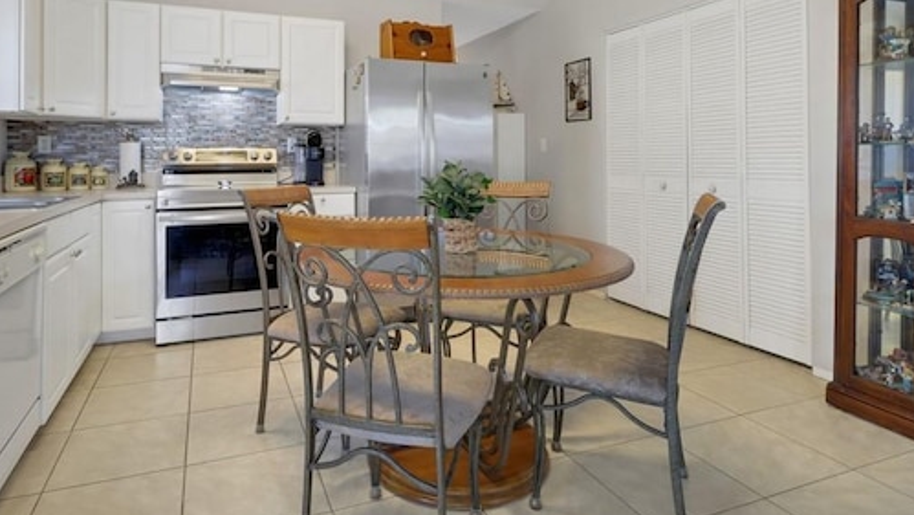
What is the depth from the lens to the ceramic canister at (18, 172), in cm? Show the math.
Edges: (20, 152), (20, 192)
Physical size parallel to the image plane ≈ 24.9 cm
Apparent size = 192 − 152 = 40 px
Focal length ≈ 540 px
Depth = focal length × physical size / apparent size = 540 × 24.9 / 40 = 336.1 cm
